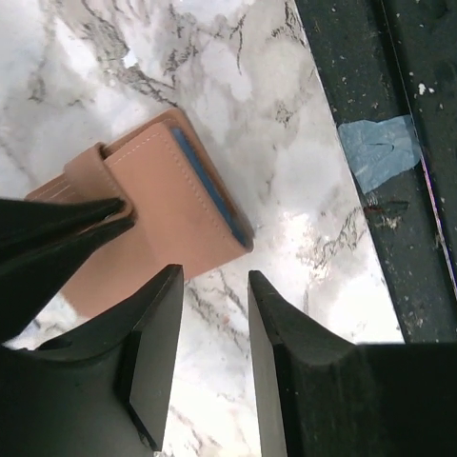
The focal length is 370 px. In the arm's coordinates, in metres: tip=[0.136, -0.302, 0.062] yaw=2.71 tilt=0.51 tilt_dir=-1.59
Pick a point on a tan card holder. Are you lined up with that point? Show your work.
Tan card holder: pixel (190, 228)
Going straight down, the gripper lands at: (229, 245)
Error right in the picture ≈ -0.018 m
Error up in the picture ≈ 0.008 m
Picture right, in the arm's axes = (cos(yaw), sin(yaw)) = (cos(2.71), sin(2.71)) = (-0.908, 0.418)
Picture up, in the arm's axes = (-sin(yaw), cos(yaw)) = (-0.418, -0.908)
Move = error right × picture right + error up × picture up = -0.018 × (-0.908, 0.418) + 0.008 × (-0.418, -0.908) = (0.013, -0.015) m
Target = tip + move = (0.136, -0.302) + (0.013, -0.015) = (0.149, -0.317) m
Distance to move = √(0.013² + (-0.015)²) = 0.01985 m
Lined up (within 0.02 m)? 0.01985 < 0.02, so yes
